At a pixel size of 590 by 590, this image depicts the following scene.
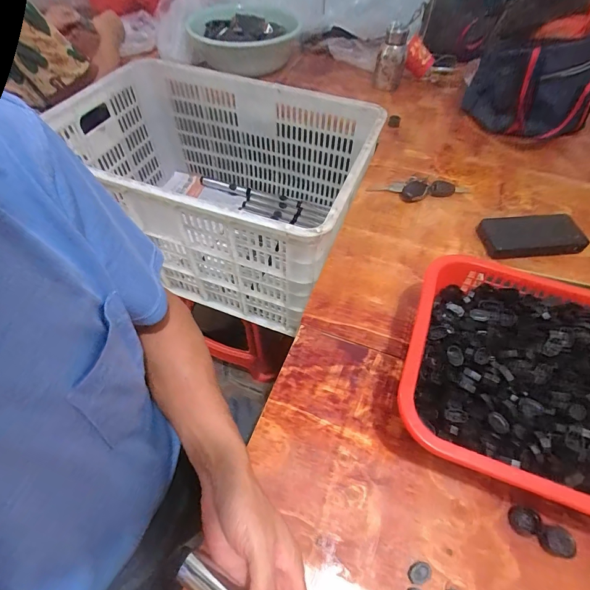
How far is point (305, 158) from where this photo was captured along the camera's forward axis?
84.8cm

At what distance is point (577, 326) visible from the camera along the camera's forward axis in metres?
0.380

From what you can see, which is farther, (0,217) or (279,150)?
(279,150)

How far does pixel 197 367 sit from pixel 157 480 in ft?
0.432

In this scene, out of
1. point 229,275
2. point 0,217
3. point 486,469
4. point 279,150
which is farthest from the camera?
point 279,150

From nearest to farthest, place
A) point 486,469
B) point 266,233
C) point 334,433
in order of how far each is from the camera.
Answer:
point 486,469 < point 334,433 < point 266,233

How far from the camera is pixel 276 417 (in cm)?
41.6

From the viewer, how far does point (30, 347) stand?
0.714 ft

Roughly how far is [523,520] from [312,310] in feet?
1.086

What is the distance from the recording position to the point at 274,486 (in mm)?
374

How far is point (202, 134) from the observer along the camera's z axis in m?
0.893

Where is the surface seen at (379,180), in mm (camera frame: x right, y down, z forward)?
(164, -223, 675)

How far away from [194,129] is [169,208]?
44.1 cm

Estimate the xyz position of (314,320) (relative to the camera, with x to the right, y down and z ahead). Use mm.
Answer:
(28, 37, 498)

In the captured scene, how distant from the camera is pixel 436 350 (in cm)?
39.0

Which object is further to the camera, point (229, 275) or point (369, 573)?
point (229, 275)

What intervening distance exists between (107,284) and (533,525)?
46.9cm

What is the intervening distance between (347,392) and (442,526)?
0.163m

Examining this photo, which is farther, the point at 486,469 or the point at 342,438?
the point at 342,438

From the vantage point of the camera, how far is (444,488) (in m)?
0.375

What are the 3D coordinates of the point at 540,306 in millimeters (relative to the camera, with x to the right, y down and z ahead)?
(290, 13, 409)

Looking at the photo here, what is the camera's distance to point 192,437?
1.195 feet

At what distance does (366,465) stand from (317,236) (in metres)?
0.296
